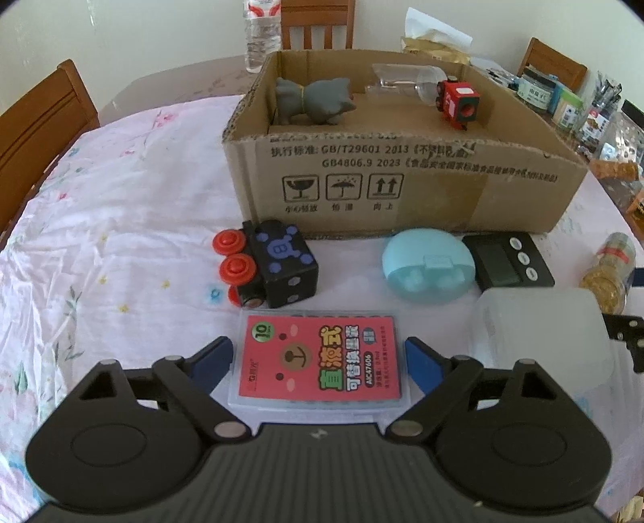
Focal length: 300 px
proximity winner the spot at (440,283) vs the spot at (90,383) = The spot at (90,383).
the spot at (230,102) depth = 33.1 cm.
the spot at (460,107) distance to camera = 24.7 cm.
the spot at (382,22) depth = 92.0 cm.
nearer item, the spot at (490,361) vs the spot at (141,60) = The spot at (490,361).
